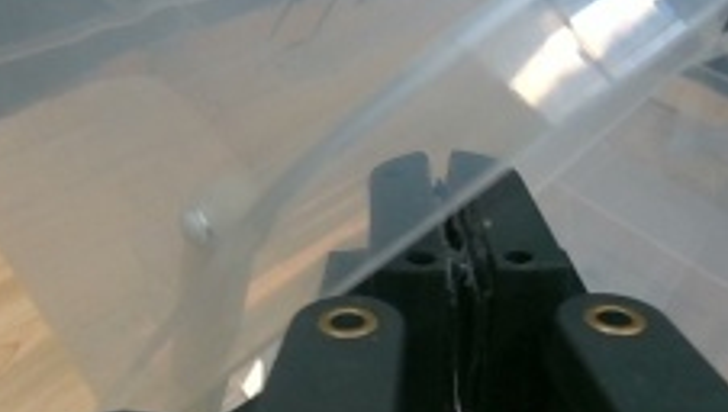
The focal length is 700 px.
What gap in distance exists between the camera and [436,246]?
8.8cm

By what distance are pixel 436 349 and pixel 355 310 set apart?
0.012 meters

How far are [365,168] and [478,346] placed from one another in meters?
0.028

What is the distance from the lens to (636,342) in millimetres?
70

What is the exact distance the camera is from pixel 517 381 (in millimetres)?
84

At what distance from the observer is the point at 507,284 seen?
3.24 inches

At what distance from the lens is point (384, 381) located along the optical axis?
2.59 inches

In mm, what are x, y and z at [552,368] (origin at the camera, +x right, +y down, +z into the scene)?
(20, 17, 74)

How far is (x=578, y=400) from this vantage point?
67 millimetres

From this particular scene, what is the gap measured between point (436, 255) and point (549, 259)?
0.014 meters

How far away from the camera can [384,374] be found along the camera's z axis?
0.218 feet

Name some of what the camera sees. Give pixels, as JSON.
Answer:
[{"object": "lid", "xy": [268, 30]}]

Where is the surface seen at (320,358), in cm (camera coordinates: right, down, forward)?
(-0.4, 1.5, 7.0)

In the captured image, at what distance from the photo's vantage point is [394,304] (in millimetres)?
85
